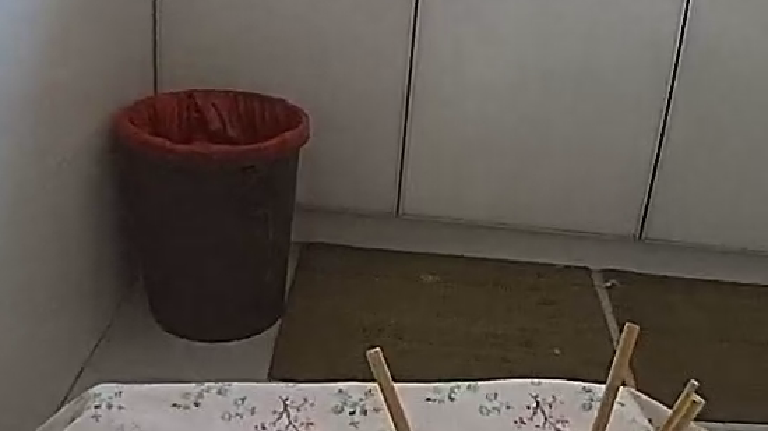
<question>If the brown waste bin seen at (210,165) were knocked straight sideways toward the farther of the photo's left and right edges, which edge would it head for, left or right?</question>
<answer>right</answer>
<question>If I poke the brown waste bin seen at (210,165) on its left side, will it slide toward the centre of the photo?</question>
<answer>yes</answer>
